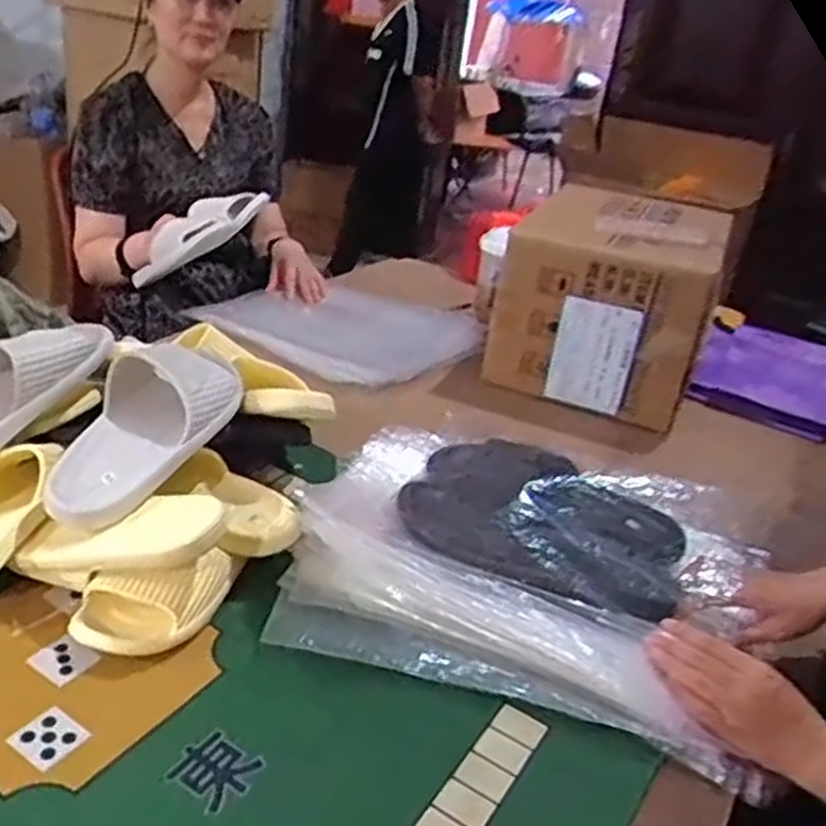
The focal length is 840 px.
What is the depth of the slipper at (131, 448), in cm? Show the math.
Edge pixels: (45, 510), (209, 357)
Physical size parallel to the image plane ≈ 21.9 cm
Apparent size = √((209 - 45)² + (510 - 357)²) = 224 px
Depth = focal length · physical size / apparent size = 840 · 21.9 / 224 = 82.1 cm
